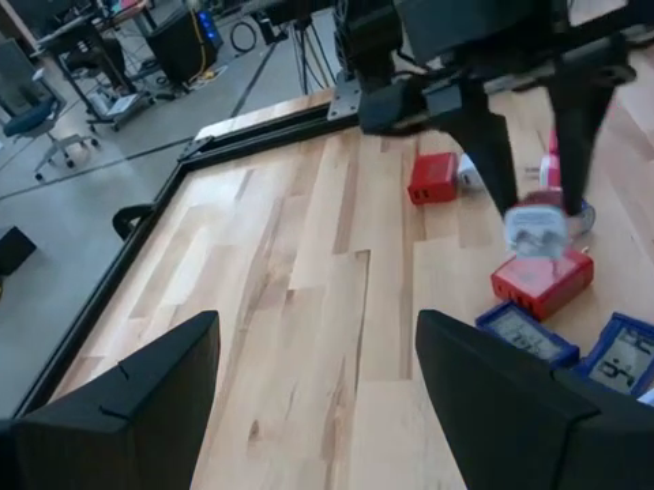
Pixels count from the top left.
(1) Were the photo reflected across its vertical midline, where would the white plug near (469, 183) end up, left or right?
Solution: left
(2) Is there more horizontal room between the white plug and the right edge of the photo than between it and the left edge?
Solution: no
(3) To close the sideways distance to the red charger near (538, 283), should the arm shift right or left as seen by the wrist camera?
Solution: right
